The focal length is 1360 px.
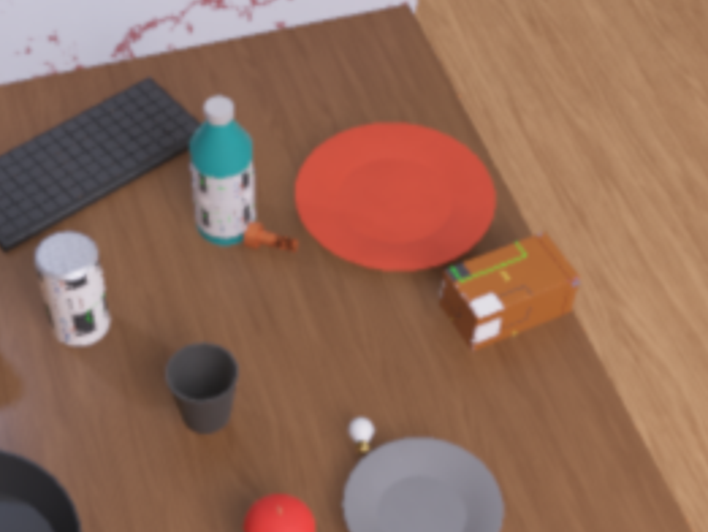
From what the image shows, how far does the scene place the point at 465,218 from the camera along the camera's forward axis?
1.629 m

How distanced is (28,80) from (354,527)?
78.2cm

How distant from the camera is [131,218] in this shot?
1.625 metres

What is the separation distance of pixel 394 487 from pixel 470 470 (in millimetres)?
80

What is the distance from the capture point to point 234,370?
140.3 centimetres

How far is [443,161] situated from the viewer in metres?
1.690

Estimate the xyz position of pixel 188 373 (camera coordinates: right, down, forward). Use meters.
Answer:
(-0.175, 0.113, 1.432)

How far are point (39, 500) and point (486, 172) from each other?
0.673m

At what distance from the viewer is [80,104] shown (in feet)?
5.728

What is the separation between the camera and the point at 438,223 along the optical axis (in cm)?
163.1

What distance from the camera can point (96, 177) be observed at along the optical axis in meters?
1.642

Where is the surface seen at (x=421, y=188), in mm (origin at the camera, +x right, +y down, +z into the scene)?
(82, -93, 1667)

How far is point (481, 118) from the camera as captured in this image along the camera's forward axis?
278.5 centimetres
